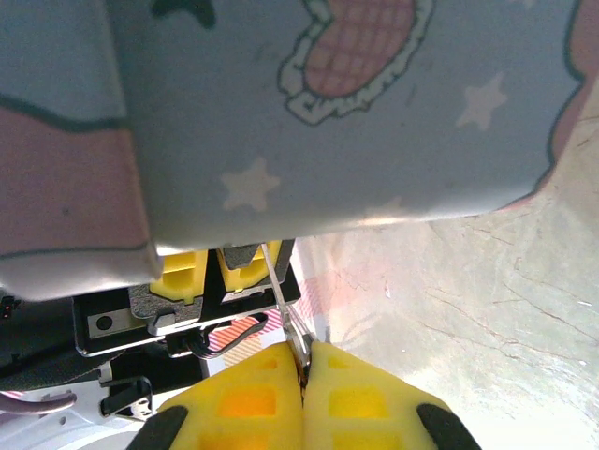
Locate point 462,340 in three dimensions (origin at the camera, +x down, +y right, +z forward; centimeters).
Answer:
(4.4, 6.4, 14.0)

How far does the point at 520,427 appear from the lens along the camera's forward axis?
12.1 cm

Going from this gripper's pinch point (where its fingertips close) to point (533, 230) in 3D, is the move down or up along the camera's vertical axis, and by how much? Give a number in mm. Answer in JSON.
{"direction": "up", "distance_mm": 34}

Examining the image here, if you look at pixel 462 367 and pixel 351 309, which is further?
pixel 351 309

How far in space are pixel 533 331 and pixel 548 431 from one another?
3.3 centimetres

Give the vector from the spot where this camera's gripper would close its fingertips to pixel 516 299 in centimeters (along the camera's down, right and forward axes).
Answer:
(-1.4, 6.3, 1.3)

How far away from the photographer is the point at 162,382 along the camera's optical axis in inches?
9.75

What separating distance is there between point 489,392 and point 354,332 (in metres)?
0.164

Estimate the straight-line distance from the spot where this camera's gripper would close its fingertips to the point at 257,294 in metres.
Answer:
0.068

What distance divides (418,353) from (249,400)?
0.136 m

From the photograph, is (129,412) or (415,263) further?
(129,412)

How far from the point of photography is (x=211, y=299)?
152 mm

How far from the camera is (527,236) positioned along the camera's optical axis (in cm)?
9.5

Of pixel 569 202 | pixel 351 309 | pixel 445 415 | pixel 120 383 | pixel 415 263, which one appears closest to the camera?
pixel 445 415

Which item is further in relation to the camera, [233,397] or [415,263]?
[415,263]

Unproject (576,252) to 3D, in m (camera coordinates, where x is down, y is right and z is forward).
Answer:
(0.006, 0.064, 0.083)

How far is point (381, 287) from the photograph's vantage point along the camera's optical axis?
0.208 metres

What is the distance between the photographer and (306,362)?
0.079 metres

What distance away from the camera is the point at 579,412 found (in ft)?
0.313

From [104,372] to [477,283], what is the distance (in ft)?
0.722

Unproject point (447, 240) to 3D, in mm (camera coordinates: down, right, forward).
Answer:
(5, 55, 131)

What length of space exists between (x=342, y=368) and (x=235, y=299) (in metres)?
0.084

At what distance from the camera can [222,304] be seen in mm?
154

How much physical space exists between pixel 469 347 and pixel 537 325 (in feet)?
0.134

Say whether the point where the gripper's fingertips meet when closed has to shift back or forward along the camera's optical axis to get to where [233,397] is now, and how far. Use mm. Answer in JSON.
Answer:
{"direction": "back", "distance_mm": 22}

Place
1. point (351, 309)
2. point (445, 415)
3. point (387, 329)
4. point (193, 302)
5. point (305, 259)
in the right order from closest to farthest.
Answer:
1. point (445, 415)
2. point (193, 302)
3. point (387, 329)
4. point (351, 309)
5. point (305, 259)

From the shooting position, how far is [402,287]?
180 millimetres
